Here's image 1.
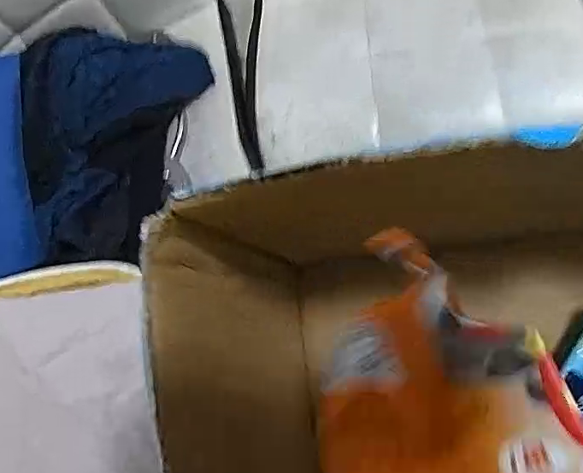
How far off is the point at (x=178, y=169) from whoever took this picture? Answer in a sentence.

The point at (x=178, y=169) appears at a camera distance of 0.581 m.

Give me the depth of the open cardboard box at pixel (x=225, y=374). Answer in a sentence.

The camera's distance to the open cardboard box at pixel (x=225, y=374) comes out to 0.137 m.

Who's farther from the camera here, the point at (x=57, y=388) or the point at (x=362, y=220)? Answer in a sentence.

From the camera's viewpoint, the farther of the point at (x=57, y=388) and the point at (x=362, y=220) is the point at (x=57, y=388).

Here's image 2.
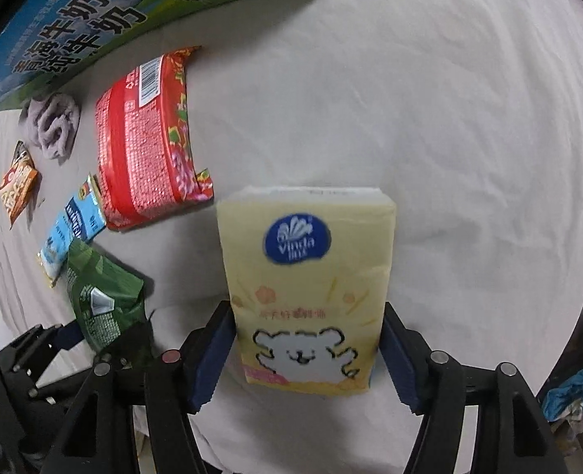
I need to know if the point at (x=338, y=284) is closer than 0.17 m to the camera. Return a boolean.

true

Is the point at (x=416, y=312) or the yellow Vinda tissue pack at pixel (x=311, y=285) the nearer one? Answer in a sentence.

Measured from the camera, the closer of the point at (x=416, y=312) and the yellow Vinda tissue pack at pixel (x=311, y=285) is the yellow Vinda tissue pack at pixel (x=311, y=285).

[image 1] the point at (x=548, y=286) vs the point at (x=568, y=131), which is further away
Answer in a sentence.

Of the point at (x=548, y=286) and the point at (x=568, y=131), the more distant from the viewpoint is the point at (x=548, y=286).

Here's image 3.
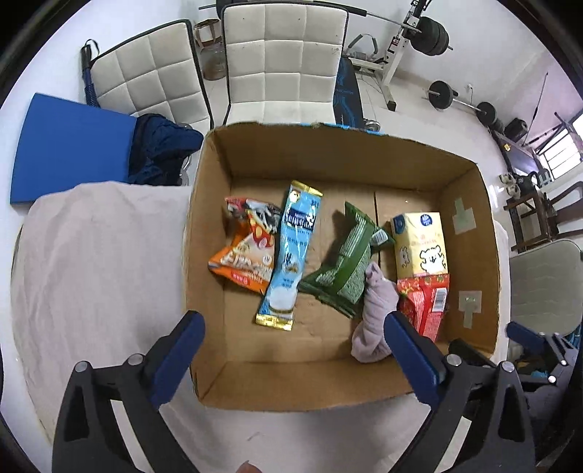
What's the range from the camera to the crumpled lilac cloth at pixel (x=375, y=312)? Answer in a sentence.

From the lens, the crumpled lilac cloth at pixel (x=375, y=312) is about 0.214 m away.

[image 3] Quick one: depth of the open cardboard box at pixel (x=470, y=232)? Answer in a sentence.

The open cardboard box at pixel (x=470, y=232) is at a depth of 0.217 m.

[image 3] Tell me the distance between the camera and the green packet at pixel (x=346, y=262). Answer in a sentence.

Measured from the camera, the green packet at pixel (x=346, y=262) is 0.219 m away.

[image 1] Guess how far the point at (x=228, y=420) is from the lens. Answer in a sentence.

The z-distance from the camera to the point at (x=228, y=420) is 0.133 m.

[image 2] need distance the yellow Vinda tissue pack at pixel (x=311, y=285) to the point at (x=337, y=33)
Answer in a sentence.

From the yellow Vinda tissue pack at pixel (x=311, y=285) to the point at (x=337, y=33) it is 0.115 m.

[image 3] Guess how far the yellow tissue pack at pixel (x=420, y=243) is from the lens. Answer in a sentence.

The distance from the camera to the yellow tissue pack at pixel (x=420, y=243) is 0.220 m.

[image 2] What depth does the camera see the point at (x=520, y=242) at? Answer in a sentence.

From where the picture was taken, the point at (x=520, y=242) is about 0.094 m away.

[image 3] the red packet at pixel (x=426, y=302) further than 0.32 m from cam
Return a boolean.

false

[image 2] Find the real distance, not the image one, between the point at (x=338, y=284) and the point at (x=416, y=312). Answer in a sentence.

Measured point to point, the point at (x=338, y=284) and the point at (x=416, y=312) are 0.055 m apart.

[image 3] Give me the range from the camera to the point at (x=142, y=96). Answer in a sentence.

The scene depth at the point at (x=142, y=96) is 0.453 m.

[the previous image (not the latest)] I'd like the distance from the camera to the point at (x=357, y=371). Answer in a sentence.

From the look of it, the point at (x=357, y=371) is 0.094 m from the camera.

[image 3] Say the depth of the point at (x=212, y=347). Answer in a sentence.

From where the picture was taken, the point at (x=212, y=347) is about 0.181 m away.

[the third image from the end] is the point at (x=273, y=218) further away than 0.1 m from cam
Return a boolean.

true

